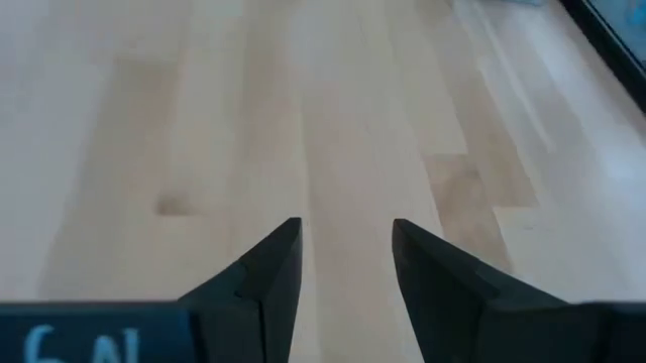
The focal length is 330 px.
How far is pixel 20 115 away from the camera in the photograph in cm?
20.8

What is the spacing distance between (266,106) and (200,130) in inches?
2.10

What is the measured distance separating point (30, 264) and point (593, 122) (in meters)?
0.467

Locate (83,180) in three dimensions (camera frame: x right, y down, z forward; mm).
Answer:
(-144, -1, 196)

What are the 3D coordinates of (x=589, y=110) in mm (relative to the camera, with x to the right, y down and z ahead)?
(280, -75, 339)

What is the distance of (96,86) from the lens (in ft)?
0.757

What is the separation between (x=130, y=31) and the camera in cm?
26.3

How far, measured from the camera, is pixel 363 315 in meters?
0.191

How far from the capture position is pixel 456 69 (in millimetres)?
327

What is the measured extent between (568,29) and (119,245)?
54.1 cm

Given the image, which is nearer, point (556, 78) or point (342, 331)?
point (342, 331)

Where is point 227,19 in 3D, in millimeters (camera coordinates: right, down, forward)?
(-85, -146, 293)

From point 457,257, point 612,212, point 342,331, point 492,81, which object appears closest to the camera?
point 457,257

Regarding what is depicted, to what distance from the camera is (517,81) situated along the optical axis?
0.338 meters

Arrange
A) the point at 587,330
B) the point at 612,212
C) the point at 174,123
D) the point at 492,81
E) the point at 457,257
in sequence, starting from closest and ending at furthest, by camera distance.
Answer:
the point at 587,330 → the point at 457,257 → the point at 174,123 → the point at 612,212 → the point at 492,81

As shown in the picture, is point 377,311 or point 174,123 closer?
point 377,311

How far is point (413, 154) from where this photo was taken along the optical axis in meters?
0.259

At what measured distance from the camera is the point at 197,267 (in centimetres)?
18.5

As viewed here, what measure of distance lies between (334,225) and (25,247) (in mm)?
171

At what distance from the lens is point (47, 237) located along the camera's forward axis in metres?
0.177

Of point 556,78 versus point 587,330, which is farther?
point 556,78

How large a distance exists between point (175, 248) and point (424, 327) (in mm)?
148

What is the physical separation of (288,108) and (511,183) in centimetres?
19.0
